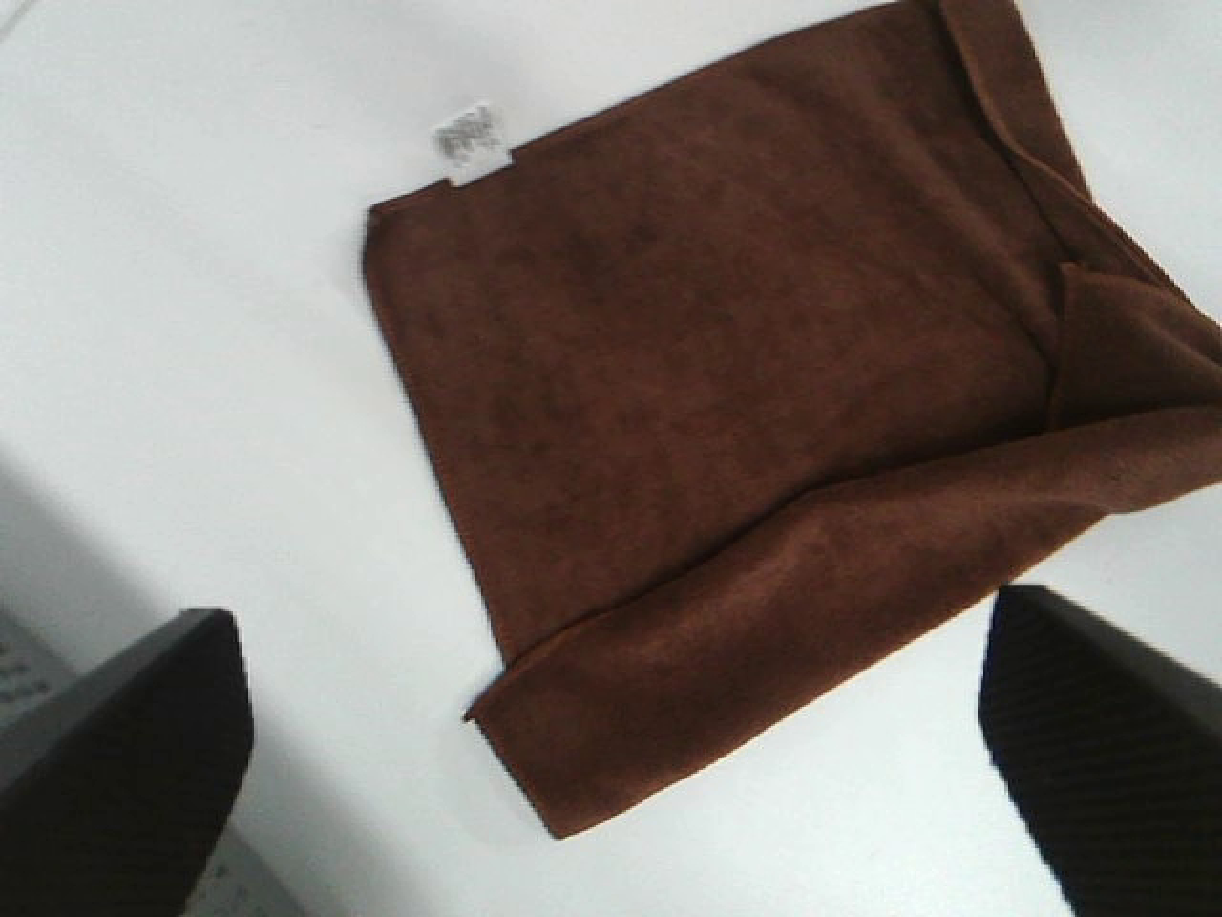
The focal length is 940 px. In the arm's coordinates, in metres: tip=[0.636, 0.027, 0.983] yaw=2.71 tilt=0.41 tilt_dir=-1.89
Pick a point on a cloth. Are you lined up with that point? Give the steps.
Cloth: at (795, 344)
Where the gripper would land: (622, 525)
Gap right in the picture ≈ 0.068 m
Gap up in the picture ≈ 0.073 m
Picture right, in the arm's axes = (cos(yaw), sin(yaw)) = (cos(2.71), sin(2.71)) = (-0.908, 0.418)
Picture up, in the arm's axes = (-sin(yaw), cos(yaw)) = (-0.418, -0.908)
Move = gap right × picture right + gap up × picture up = 0.068 × (-0.908, 0.418) + 0.073 × (-0.418, -0.908) = (-0.092, -0.038) m
Target = tip + move = (0.636, 0.027) + (-0.092, -0.038) = (0.544, -0.011) m
Length of the move = √((-0.092)² + (-0.038)²) = 0.100 m
Lined up (within 0.02 m)? 0.100 ≥ 0.02, so no
